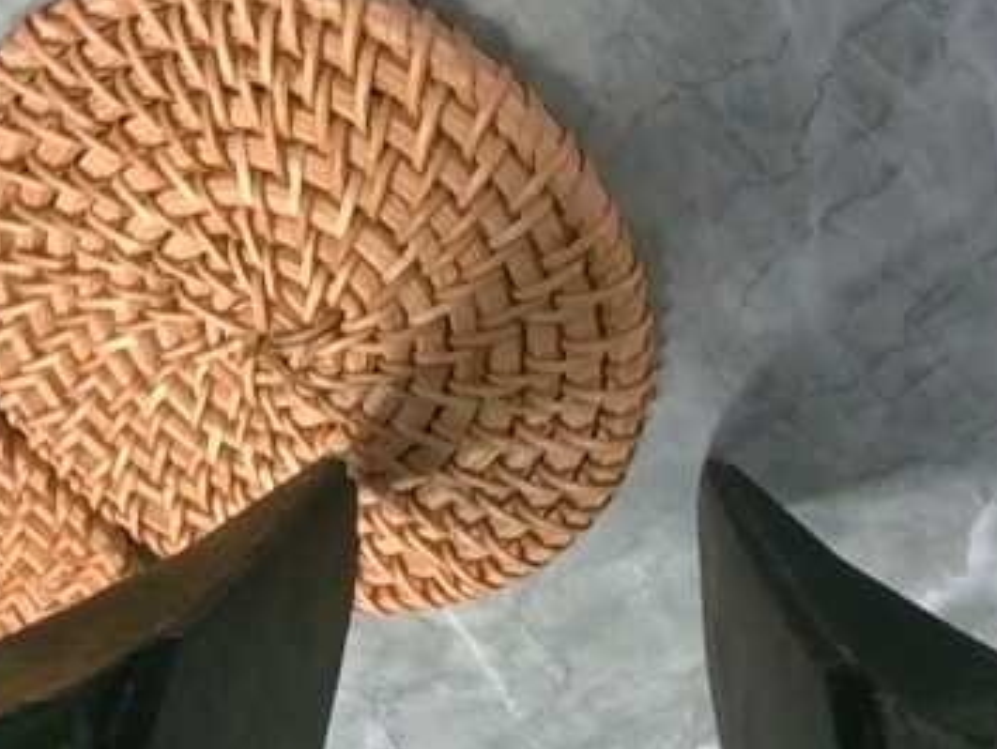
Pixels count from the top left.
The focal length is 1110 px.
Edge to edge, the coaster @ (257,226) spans 9.5 cm.
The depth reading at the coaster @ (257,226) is 13.9 cm.
